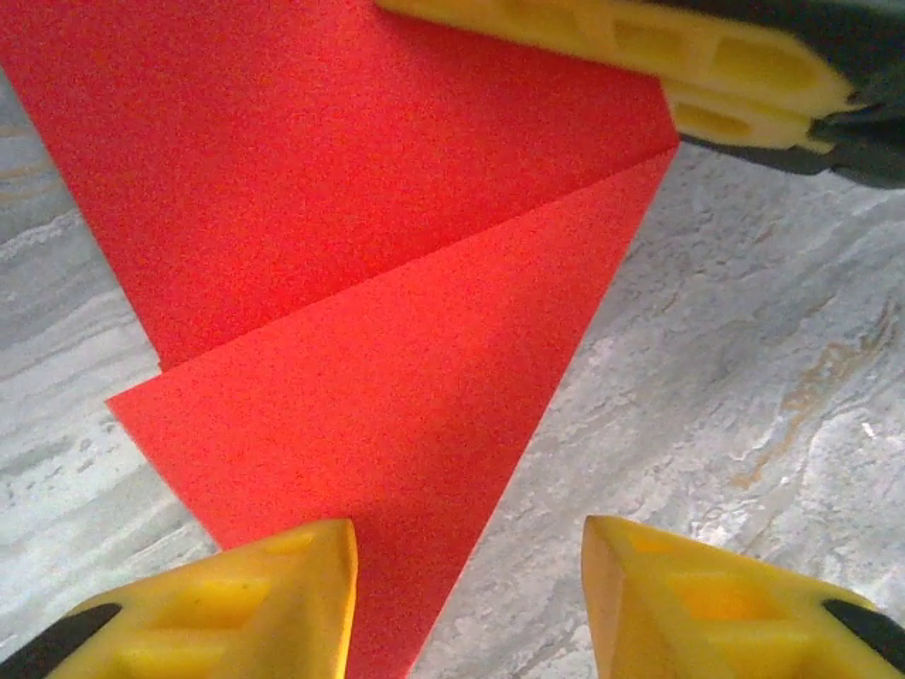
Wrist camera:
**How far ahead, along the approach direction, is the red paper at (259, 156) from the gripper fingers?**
Approx. 4.0 cm

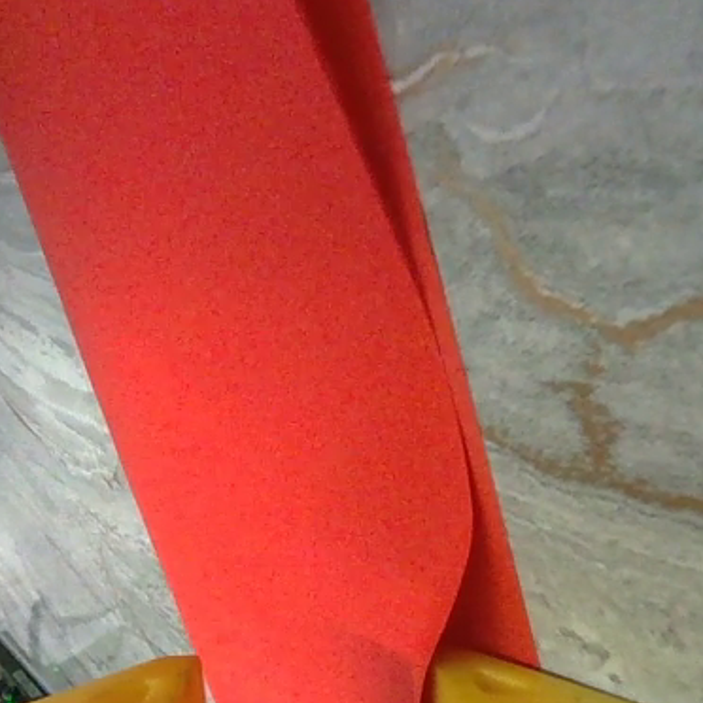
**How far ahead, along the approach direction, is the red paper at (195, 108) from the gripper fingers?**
Approx. 2.6 cm

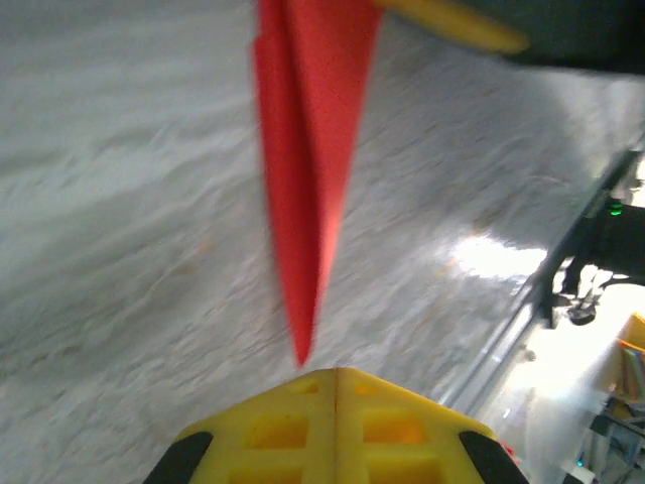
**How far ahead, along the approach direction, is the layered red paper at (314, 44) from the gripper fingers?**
Approx. 5.6 cm

